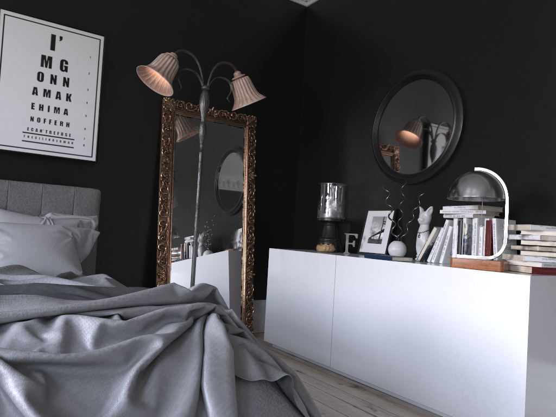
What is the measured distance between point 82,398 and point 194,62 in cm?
373

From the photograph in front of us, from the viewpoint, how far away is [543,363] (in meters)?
2.48

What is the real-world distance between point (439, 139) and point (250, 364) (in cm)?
260

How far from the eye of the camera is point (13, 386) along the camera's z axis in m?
1.29

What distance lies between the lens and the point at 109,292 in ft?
6.97

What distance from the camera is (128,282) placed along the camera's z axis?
4.21 meters

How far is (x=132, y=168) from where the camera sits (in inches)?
166

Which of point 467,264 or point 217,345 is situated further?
point 467,264

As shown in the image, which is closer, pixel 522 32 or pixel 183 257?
pixel 522 32

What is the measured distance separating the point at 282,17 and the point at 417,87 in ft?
6.38

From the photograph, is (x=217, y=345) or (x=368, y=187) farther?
(x=368, y=187)

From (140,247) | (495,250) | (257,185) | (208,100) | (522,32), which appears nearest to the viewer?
(495,250)

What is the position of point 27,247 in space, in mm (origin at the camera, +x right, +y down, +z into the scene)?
(-1603, 190, 3080)

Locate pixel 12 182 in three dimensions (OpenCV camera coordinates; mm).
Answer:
(-1972, -263, 3578)

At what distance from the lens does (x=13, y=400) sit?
50.4 inches

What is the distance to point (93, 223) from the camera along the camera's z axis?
3847mm

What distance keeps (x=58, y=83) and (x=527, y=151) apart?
351cm

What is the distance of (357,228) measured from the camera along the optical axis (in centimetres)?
440

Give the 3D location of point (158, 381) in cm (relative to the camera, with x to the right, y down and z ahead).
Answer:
(-38, 52, 152)

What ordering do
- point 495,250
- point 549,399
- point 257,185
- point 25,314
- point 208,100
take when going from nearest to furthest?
1. point 25,314
2. point 549,399
3. point 495,250
4. point 208,100
5. point 257,185

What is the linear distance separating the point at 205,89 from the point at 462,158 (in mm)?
2054

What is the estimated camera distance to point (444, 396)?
2.77 meters

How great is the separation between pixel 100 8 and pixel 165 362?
3533 mm
